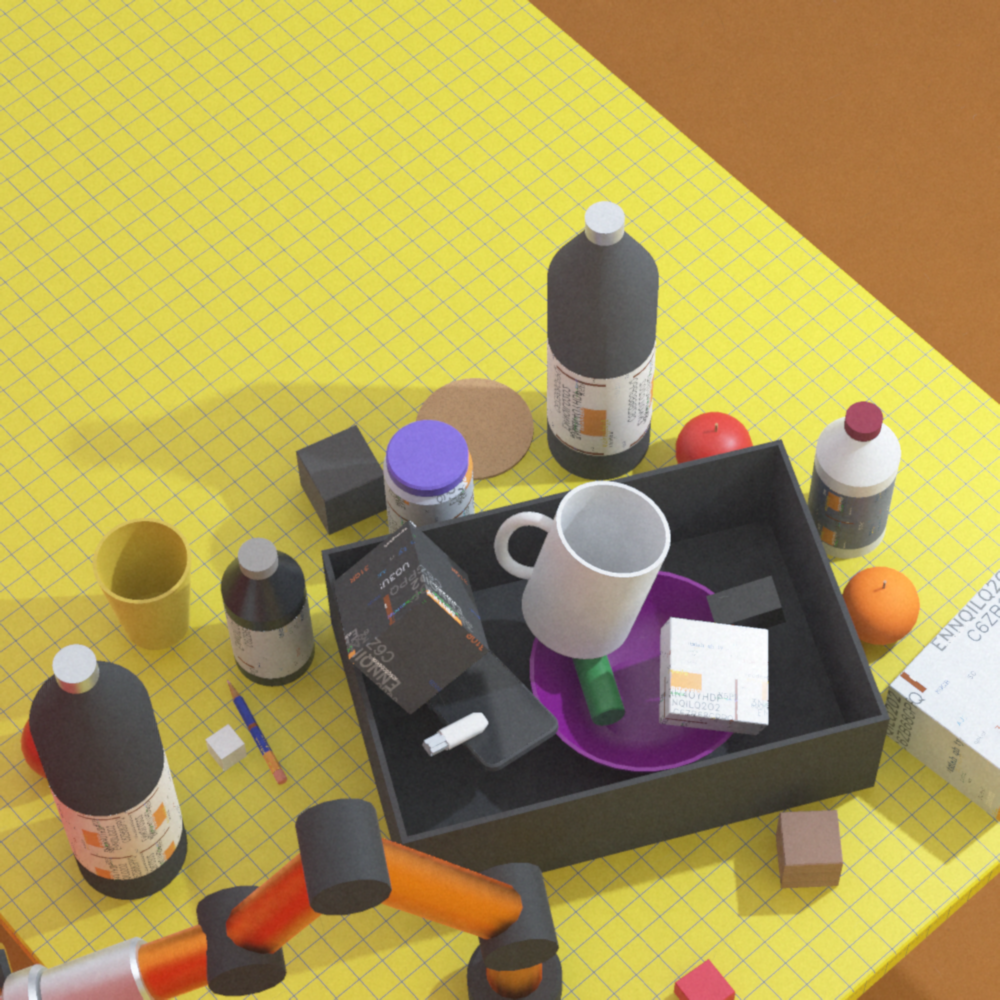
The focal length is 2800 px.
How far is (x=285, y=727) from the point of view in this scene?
2.255 m

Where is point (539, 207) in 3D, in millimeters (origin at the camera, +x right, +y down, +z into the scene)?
(36, -263, 2520)

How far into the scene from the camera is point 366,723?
215.4 cm

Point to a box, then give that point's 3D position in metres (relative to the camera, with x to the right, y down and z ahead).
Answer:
(409, 617), at (-0.067, 0.087, 2.078)

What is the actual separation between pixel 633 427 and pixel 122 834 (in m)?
0.551

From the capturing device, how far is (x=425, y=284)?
247.8cm

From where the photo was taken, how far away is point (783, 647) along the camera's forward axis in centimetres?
228.2

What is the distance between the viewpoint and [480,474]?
7.777ft

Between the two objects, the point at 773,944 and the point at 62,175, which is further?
the point at 62,175

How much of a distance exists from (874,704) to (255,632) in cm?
48.3

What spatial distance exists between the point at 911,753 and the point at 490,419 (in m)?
0.462

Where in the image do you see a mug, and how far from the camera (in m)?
(582, 592), 2.132 m

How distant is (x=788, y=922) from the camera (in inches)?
85.11

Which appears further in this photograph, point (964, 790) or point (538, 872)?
point (964, 790)

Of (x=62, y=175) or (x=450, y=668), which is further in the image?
(x=62, y=175)

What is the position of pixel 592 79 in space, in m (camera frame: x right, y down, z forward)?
(0.086, -0.389, 2.595)

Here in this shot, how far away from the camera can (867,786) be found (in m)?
2.216

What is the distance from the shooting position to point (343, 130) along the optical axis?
2.568 meters

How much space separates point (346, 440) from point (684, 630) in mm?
348
